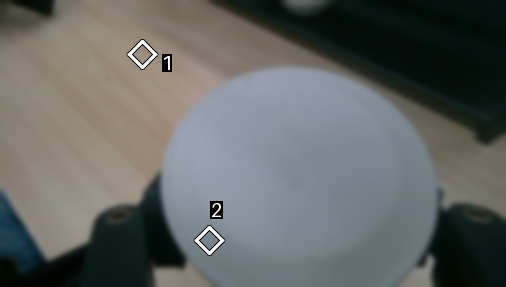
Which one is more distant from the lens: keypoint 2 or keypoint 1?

keypoint 1

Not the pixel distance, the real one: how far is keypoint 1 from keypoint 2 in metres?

about 0.272 meters

